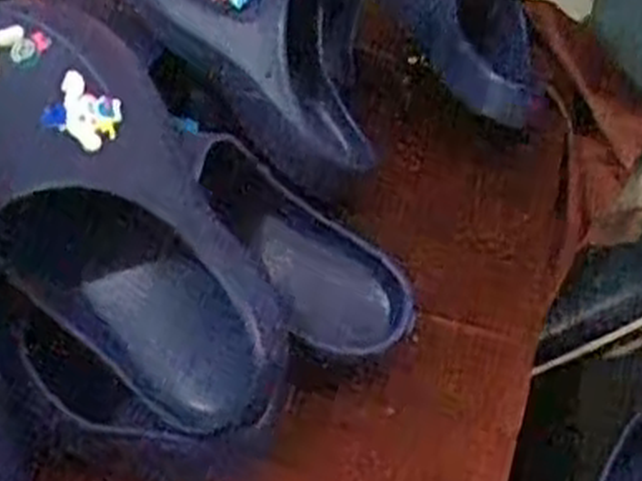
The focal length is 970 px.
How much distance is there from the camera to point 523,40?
1.027m

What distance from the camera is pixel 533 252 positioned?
1121mm

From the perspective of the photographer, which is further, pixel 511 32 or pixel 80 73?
pixel 511 32

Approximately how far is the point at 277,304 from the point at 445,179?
1.566 ft

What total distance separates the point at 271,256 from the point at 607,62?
1.905 feet

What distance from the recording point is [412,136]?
102.2 cm

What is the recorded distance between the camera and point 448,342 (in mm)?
747

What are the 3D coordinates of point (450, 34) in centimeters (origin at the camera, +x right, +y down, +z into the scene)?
(14.3, -22.8, 106.4)

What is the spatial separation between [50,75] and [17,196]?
77mm

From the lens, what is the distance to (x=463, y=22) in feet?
3.402

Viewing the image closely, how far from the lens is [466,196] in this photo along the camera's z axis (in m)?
1.063

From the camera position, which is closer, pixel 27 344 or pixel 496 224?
pixel 27 344

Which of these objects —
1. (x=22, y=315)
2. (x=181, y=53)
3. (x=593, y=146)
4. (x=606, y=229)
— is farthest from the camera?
(x=606, y=229)

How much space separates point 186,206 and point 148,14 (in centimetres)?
35.3

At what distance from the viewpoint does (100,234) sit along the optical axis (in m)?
0.561

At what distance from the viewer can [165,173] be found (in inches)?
22.65

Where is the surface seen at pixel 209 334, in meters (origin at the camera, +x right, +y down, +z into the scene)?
(-0.065, 0.055, 0.573)

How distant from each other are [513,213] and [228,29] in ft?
1.359

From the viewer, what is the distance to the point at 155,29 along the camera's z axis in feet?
2.813

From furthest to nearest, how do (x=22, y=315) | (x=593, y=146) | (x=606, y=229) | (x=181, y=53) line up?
(x=606, y=229), (x=593, y=146), (x=181, y=53), (x=22, y=315)

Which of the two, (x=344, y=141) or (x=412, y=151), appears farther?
(x=412, y=151)

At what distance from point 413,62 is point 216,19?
0.301 metres

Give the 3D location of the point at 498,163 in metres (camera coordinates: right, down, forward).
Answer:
(0.181, -0.079, 0.991)
